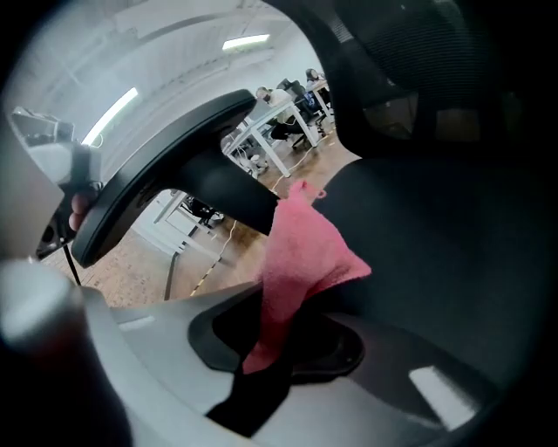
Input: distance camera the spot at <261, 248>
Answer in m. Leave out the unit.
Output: 1.062
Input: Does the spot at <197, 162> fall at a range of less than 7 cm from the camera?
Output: No.
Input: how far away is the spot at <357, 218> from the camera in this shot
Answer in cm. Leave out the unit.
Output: 14.3
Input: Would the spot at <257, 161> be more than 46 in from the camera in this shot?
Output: Yes.
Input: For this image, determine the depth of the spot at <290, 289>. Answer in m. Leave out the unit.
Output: 0.088
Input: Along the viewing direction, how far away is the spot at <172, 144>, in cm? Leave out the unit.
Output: 8.0
